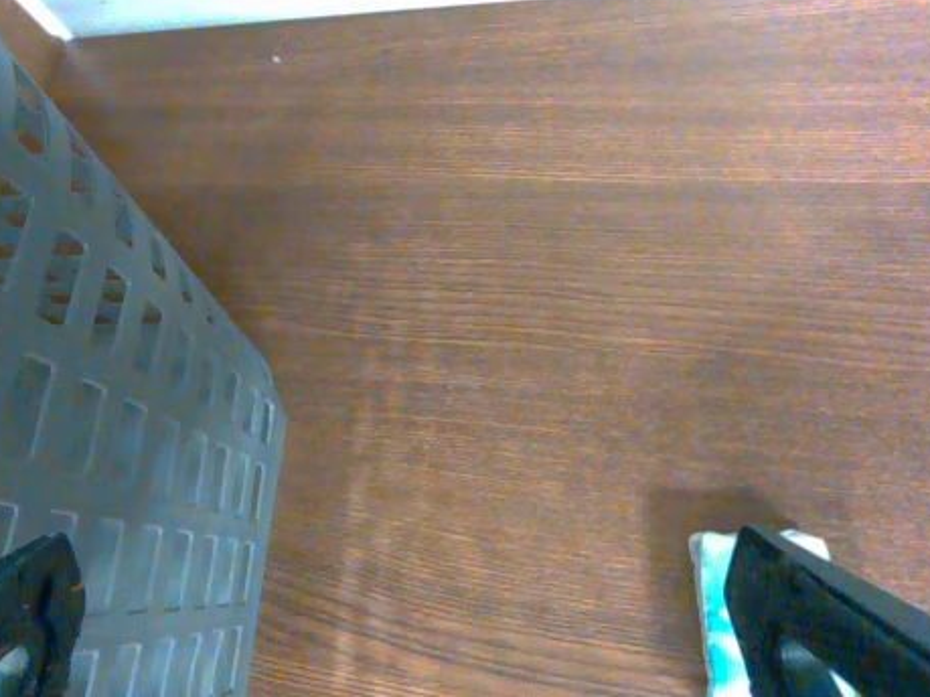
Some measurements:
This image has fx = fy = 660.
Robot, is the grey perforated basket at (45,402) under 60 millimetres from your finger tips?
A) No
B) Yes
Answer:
A
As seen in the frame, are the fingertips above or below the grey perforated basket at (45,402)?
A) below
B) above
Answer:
A
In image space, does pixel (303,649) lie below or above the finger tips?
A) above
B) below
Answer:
B
